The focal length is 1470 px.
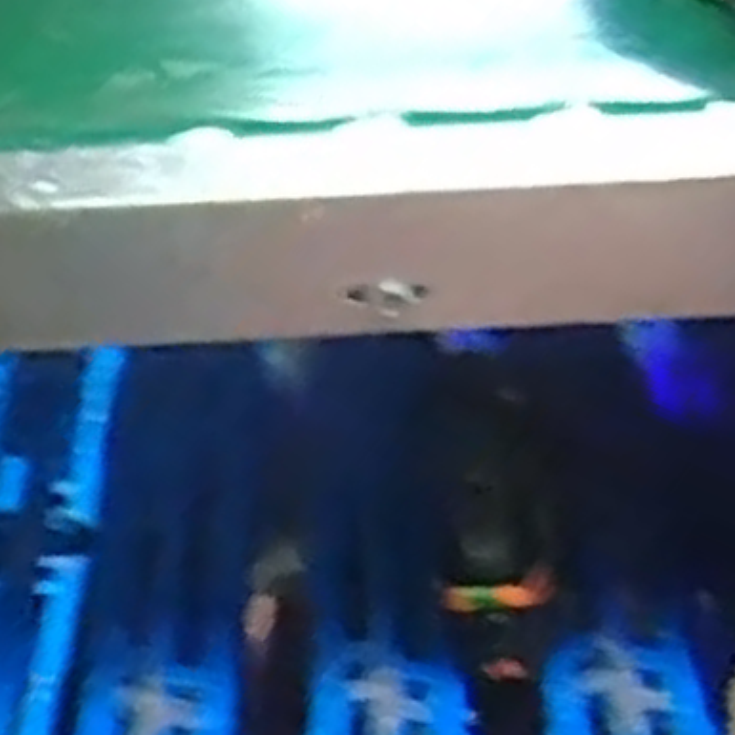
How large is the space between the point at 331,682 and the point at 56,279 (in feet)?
1.21

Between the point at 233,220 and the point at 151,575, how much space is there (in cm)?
45.6

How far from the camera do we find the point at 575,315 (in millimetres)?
622

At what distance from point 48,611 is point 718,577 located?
52.6 cm

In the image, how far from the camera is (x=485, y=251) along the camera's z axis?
59.8 centimetres

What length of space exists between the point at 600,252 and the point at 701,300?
0.166 ft

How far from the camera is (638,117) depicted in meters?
0.59

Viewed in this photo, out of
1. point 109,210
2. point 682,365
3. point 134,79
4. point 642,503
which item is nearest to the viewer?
point 109,210

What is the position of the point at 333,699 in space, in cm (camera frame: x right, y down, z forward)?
(-2.0, 19.5, 88.0)

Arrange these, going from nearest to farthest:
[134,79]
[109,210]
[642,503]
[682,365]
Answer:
[109,210], [134,79], [682,365], [642,503]

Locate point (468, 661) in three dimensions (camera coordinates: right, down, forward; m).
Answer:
(0.060, 0.175, 0.896)

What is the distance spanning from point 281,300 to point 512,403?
356 mm

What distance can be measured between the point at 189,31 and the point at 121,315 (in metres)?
0.15

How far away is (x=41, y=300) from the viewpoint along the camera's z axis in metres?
0.62

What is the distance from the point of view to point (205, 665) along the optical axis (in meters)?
0.93

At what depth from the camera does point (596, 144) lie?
585mm

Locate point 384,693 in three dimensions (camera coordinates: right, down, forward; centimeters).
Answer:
(1.0, 19.0, 87.6)

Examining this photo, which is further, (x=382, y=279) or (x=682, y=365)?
(x=682, y=365)

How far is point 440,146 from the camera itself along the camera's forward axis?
0.60 m

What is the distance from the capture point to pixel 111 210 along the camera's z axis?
580 mm

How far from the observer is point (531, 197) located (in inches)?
22.65

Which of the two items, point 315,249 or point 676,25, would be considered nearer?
point 315,249

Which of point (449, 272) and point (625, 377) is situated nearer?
point (449, 272)
